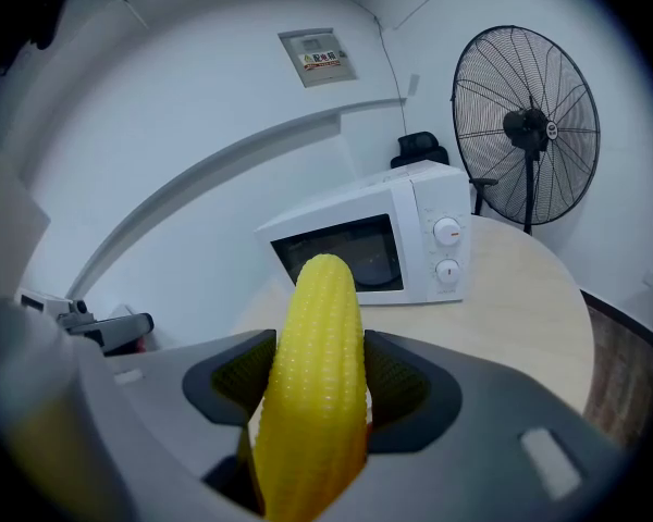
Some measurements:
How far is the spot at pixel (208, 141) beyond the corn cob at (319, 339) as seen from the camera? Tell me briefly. That's about 64.7 cm.
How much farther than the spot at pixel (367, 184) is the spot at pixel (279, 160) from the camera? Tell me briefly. Looks like 71.2 cm.
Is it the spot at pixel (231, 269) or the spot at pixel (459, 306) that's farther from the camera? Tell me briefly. The spot at pixel (231, 269) lies farther out.
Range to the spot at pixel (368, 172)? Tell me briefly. It's roughly 117.3 cm from the lens.
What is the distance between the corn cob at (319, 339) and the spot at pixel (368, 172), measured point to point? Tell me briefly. Estimated: 136.4 cm.
